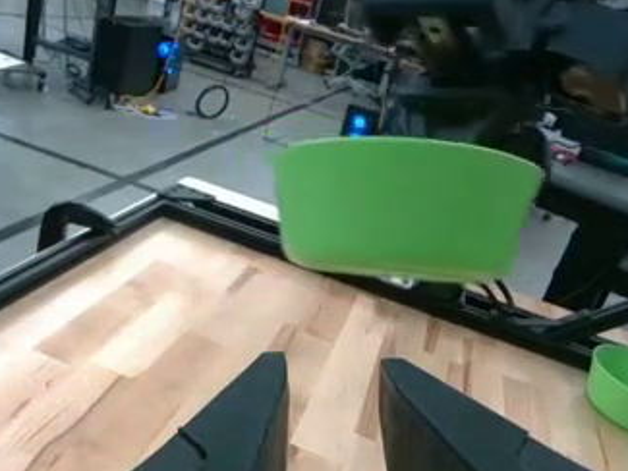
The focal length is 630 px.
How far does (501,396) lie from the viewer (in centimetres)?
55.7

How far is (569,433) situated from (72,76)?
3555 millimetres

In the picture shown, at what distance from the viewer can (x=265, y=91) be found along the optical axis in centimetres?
412.3

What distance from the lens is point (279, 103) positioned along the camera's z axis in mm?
3982

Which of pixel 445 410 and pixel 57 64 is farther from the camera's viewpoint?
pixel 57 64

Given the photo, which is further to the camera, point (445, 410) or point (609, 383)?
point (609, 383)

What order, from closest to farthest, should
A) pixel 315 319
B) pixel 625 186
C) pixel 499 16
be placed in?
pixel 499 16 → pixel 315 319 → pixel 625 186

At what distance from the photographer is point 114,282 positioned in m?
0.537

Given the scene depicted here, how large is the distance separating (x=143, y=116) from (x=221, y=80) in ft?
2.601

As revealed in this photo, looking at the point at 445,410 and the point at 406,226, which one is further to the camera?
the point at 406,226

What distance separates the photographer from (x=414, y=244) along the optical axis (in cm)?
22.5

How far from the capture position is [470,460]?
0.068 m

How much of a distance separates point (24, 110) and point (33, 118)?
121mm

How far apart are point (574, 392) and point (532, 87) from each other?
0.397 meters

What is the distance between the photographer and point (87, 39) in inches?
144.63

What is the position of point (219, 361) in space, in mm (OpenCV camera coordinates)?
(-74, 99, 480)

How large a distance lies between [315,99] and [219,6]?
81.5cm

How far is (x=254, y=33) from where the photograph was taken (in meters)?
3.963

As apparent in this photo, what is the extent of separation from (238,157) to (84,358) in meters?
2.885

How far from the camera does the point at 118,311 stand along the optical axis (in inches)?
19.70

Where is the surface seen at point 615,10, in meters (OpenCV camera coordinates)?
(0.142, -0.106, 0.308)

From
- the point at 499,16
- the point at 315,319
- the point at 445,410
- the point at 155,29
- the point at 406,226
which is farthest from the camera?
the point at 155,29

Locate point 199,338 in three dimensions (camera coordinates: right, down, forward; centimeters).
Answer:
(-9.3, 8.4, 49.8)
